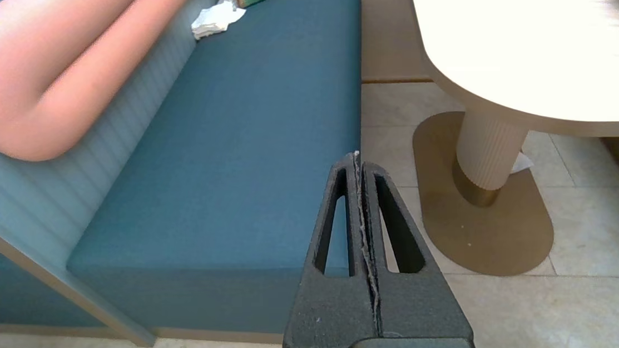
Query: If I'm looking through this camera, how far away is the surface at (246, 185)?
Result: 0.647 m
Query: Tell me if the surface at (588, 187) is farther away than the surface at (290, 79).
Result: yes
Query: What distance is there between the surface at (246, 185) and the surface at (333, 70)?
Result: 0.398 m
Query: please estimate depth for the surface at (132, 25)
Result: 0.689 m
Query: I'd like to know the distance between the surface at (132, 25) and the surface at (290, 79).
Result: 0.343 m
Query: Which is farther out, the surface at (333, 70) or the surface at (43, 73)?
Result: the surface at (333, 70)
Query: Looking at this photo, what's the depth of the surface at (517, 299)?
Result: 0.935 m
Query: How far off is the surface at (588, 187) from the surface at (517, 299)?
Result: 0.515 m
